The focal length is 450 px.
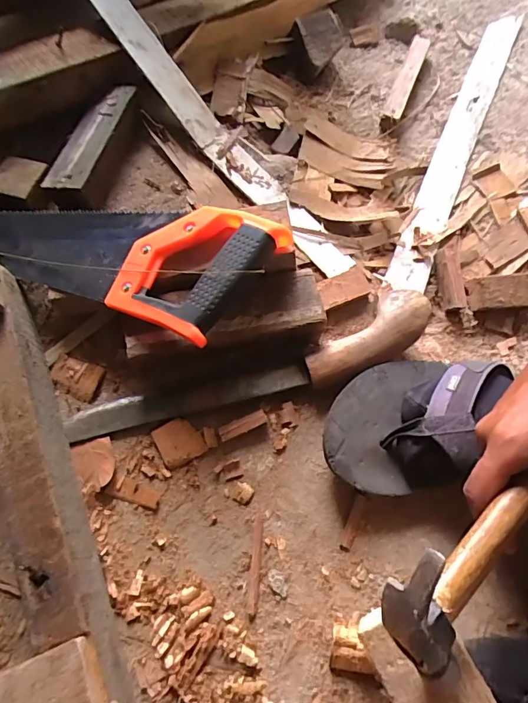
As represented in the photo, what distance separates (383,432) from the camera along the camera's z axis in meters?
0.375

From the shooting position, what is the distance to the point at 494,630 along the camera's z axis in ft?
1.118

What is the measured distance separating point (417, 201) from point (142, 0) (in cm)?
42.7

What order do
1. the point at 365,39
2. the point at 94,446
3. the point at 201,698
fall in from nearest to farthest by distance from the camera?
the point at 201,698
the point at 94,446
the point at 365,39

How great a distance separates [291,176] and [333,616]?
44.2 centimetres

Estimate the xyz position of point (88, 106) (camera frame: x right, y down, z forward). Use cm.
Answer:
(-20.1, -28.0, 51.1)

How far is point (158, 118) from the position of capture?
516mm

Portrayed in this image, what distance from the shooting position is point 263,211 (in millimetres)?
404

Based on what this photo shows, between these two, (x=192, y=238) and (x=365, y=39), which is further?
(x=365, y=39)

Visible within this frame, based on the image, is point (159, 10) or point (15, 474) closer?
point (15, 474)

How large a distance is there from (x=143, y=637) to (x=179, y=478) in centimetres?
11.9

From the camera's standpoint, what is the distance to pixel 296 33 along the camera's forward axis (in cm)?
59.3

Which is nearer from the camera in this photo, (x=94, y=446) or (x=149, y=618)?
(x=149, y=618)

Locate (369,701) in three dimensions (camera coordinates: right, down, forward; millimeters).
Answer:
(77, 256, 328)

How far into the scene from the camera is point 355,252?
1.574ft

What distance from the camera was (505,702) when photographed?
295 mm

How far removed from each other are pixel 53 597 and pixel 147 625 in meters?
0.082

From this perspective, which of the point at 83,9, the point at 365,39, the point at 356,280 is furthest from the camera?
the point at 365,39

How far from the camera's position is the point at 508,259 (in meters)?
0.510

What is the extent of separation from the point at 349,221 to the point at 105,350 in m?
0.290

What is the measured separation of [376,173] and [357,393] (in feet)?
0.984

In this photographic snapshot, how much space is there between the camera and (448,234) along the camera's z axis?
515 millimetres

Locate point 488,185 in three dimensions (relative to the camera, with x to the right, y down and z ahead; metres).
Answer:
(0.274, -0.203, 0.548)
